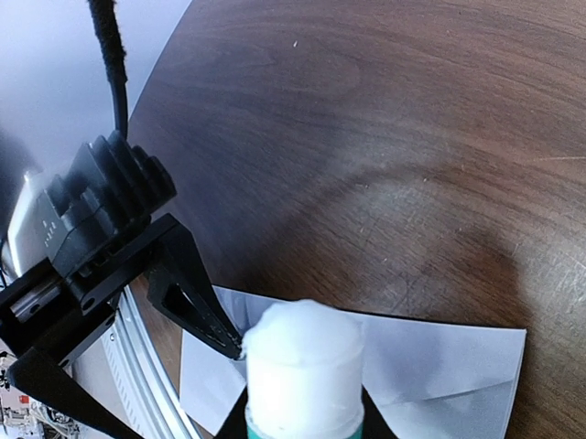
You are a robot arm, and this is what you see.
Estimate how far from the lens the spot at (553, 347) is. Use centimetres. 7.8
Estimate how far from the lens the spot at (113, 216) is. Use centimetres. 6.2
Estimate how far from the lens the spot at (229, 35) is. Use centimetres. 28.1
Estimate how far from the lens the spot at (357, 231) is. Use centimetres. 14.3
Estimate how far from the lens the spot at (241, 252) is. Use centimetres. 19.4
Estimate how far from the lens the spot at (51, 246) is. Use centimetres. 6.6
